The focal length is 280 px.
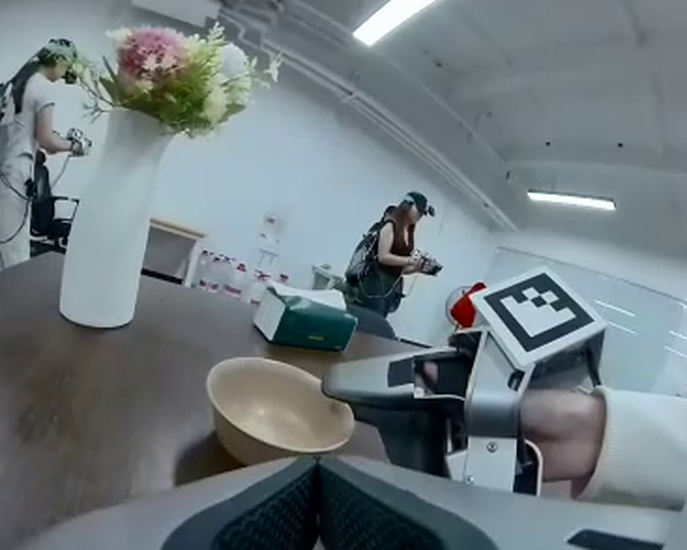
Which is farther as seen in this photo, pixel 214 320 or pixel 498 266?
pixel 498 266

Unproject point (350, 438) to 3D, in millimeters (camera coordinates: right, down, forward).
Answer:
(10, 161, 251)

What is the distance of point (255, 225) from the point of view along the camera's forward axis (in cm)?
308.6

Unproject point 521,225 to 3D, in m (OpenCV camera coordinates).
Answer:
(3.211, -0.962, 4.826)

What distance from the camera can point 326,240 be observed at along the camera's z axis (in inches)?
139.82

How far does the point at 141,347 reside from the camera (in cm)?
25.0

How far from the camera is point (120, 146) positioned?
8.91 inches

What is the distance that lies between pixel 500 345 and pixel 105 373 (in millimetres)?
302

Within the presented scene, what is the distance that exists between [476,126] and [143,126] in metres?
4.913

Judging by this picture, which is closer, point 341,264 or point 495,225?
point 341,264

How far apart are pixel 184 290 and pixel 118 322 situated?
0.244 metres

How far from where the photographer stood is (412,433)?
0.620 ft

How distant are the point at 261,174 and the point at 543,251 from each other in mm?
4486

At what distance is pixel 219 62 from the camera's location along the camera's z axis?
10.27 inches

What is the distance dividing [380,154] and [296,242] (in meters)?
1.658

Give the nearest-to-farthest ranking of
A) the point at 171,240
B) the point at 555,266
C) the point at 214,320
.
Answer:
the point at 214,320 → the point at 171,240 → the point at 555,266

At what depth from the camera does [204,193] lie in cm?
277.5

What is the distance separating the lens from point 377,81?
3.327 meters

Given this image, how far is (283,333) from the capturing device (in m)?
0.418

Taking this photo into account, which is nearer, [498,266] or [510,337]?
[510,337]

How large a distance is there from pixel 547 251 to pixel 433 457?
5.339 metres

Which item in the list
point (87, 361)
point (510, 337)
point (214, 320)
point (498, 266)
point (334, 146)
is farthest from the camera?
point (498, 266)

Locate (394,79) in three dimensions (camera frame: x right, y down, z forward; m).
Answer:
(0.691, -2.554, 3.422)
